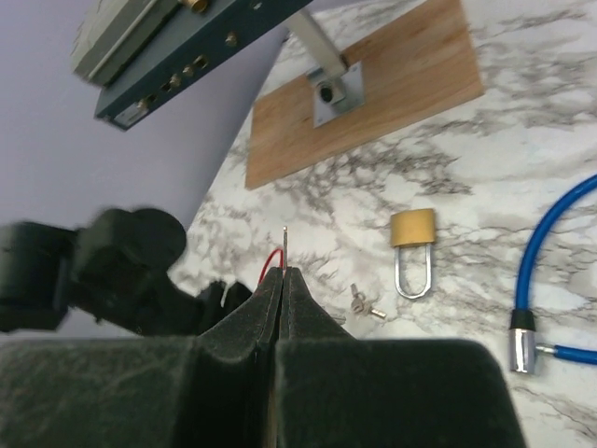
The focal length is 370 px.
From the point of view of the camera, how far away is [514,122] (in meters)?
0.45

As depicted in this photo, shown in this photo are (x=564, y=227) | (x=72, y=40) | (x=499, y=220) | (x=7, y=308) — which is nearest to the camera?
(x=7, y=308)

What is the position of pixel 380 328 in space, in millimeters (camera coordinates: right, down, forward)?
(100, 129, 462)

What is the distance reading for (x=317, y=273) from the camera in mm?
553

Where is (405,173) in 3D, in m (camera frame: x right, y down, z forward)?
(0.148, -0.075, 0.520)

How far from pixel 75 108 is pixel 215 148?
0.971 ft

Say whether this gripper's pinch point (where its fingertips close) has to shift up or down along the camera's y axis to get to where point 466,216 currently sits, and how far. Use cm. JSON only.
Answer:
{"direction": "up", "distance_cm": 3.2}

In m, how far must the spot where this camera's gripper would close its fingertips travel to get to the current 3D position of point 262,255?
0.50

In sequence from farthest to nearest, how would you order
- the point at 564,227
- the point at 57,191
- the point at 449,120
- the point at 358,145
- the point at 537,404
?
the point at 57,191
the point at 358,145
the point at 449,120
the point at 564,227
the point at 537,404

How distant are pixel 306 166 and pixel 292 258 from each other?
6.60 inches

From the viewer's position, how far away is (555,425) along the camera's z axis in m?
0.33

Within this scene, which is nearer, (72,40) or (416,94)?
(416,94)

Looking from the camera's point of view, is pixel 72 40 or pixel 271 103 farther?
pixel 271 103

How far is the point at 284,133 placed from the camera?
2.321ft

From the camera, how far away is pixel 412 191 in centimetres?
50.2

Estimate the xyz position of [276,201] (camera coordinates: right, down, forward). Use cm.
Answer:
(-4.4, -4.5, 67.0)

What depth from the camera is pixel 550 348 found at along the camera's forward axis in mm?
338

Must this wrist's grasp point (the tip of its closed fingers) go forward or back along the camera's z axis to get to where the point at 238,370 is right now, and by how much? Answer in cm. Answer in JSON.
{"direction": "back", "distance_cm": 10.6}

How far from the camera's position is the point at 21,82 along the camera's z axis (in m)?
0.60

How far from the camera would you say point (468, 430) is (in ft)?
0.09

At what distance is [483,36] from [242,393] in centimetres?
61.4

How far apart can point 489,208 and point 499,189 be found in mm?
27

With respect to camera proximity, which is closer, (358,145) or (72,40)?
(358,145)

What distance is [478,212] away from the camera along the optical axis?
1.431 ft

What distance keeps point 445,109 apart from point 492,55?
0.09 metres

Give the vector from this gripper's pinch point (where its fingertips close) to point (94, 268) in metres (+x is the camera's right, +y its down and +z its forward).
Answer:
(-0.155, 0.013, 0.135)

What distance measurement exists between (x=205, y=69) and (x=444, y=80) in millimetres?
334
